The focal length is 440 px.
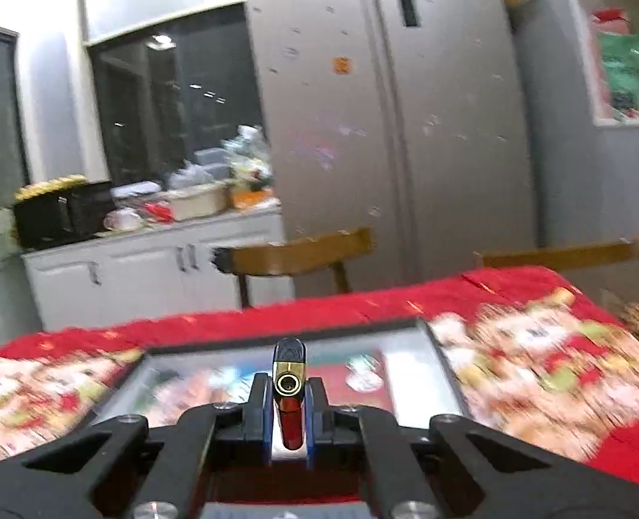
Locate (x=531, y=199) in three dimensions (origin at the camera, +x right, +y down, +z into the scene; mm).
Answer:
(779, -226, 1487)

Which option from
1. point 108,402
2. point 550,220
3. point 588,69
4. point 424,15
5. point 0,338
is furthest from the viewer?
point 0,338

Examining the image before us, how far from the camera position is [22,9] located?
1.953 metres

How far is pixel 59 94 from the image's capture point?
83.24 inches

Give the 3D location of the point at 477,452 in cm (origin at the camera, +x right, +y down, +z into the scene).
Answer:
(3.0, 3.5, 7.3)

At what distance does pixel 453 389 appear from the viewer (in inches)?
13.03

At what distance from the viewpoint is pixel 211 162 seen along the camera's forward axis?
2131 mm

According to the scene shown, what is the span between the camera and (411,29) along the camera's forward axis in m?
1.358

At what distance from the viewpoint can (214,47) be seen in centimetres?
214.6

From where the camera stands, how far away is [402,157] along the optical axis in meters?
1.464

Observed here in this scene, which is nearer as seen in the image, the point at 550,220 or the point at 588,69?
the point at 588,69

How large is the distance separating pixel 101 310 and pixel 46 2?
1.916m

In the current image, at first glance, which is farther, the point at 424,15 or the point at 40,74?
the point at 40,74

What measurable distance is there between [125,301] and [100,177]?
802 millimetres

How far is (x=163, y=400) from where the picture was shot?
0.425 m

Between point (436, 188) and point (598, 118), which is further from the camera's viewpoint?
point (436, 188)

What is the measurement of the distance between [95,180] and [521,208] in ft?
6.983

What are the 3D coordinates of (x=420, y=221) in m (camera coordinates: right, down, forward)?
(0.349, -0.133, 1.504)

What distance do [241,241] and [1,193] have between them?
1389 millimetres

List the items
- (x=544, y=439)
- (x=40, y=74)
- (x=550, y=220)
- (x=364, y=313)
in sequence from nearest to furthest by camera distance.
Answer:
(x=544, y=439) < (x=364, y=313) < (x=550, y=220) < (x=40, y=74)

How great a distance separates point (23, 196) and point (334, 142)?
1603 millimetres

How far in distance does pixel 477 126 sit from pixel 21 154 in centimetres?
236.5

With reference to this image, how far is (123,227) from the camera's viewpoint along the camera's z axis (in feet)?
6.552
